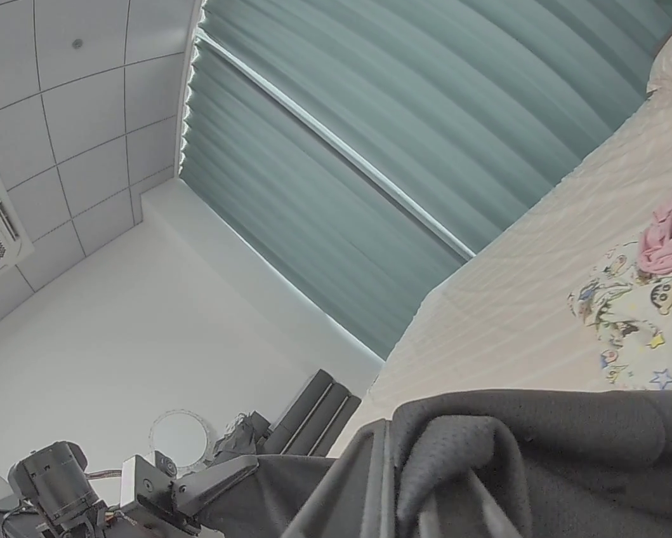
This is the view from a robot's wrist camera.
From the camera's viewpoint, the closer of the spot at pixel (164,68) and the spot at pixel (252,405) is the spot at pixel (164,68).
From the camera's viewpoint, the closer of the spot at pixel (518,288) and the spot at pixel (132,195) is the spot at pixel (518,288).
From the camera's viewpoint, the closer of the spot at pixel (420,98) and the spot at pixel (267,226) is the spot at pixel (420,98).
